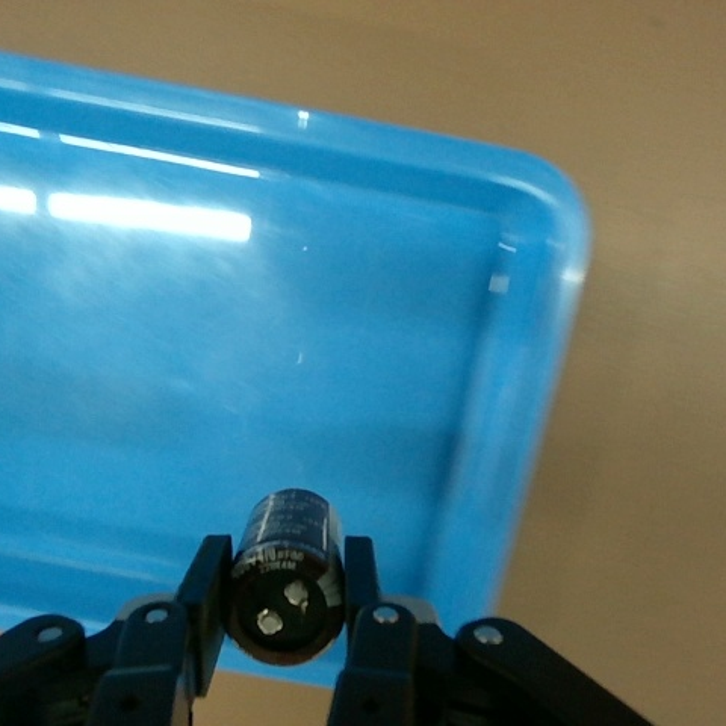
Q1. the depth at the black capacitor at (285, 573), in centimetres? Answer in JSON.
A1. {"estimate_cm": 13.4}

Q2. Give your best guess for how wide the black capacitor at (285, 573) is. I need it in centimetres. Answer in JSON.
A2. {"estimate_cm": 2.6}

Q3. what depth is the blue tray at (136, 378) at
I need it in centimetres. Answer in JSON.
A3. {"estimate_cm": 29.0}

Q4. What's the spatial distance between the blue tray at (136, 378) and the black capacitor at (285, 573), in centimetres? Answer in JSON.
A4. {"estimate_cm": 18.2}

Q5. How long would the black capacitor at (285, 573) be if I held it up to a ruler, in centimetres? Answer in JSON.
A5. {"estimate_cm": 4.6}

